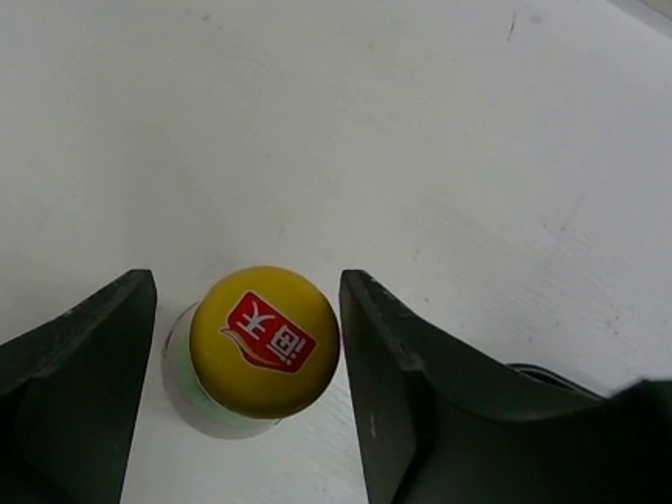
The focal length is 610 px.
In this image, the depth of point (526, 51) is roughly 40.3 cm.
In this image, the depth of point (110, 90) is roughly 33.0 cm.
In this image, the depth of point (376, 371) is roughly 11.0 cm.
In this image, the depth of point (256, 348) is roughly 12.8 cm.
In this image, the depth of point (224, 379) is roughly 12.6 cm.
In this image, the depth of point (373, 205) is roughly 35.2 cm.
